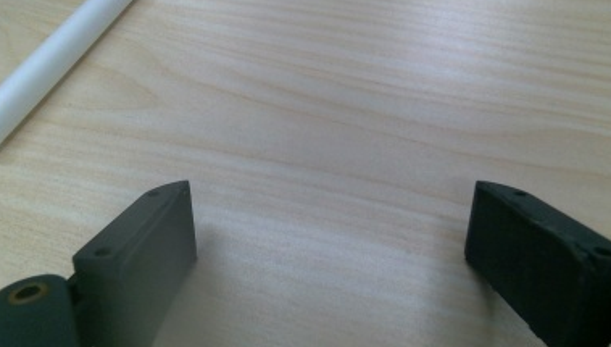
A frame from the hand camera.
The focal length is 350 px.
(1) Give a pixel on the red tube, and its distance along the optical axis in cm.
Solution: Not in view.
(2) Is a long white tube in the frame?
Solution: Yes.
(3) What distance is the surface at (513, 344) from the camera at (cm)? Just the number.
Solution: 9.7
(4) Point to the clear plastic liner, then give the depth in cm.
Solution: No clear plastic liner in this image.
